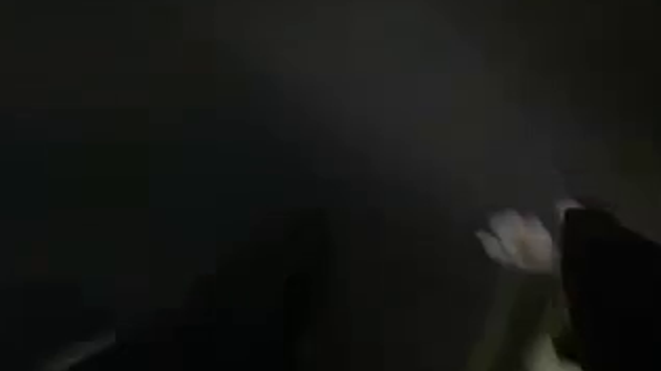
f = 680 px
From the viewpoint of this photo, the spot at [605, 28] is 11.9 in away.
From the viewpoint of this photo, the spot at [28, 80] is 19.0 in away.
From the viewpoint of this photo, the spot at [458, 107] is 13.4 in away.
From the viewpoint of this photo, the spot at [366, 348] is 15.2 in away.
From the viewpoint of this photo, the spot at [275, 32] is 15.2 in away.
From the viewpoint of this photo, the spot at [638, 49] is 11.7 in away.
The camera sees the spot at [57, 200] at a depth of 19.0 in.
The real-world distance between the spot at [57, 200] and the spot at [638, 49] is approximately 15.0 in.
